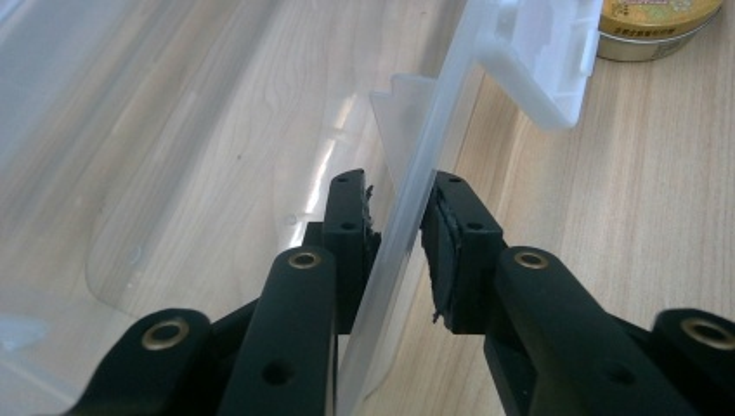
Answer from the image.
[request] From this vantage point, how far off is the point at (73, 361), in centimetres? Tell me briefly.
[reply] From the viewpoint of this photo, the point at (73, 361) is 18.6 centimetres away.
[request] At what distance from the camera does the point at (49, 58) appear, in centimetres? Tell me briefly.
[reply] The camera is separated from the point at (49, 58) by 27.4 centimetres.
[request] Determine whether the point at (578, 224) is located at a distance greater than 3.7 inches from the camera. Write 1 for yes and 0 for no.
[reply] 1
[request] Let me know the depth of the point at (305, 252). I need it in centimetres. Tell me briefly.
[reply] In camera coordinates, the point at (305, 252) has a depth of 7.9 centimetres.
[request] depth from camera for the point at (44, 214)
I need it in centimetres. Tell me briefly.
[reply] The depth of the point at (44, 214) is 22.3 centimetres.
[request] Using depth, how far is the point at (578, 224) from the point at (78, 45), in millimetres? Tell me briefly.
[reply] From the point at (578, 224) to the point at (78, 45) it is 347 millimetres.
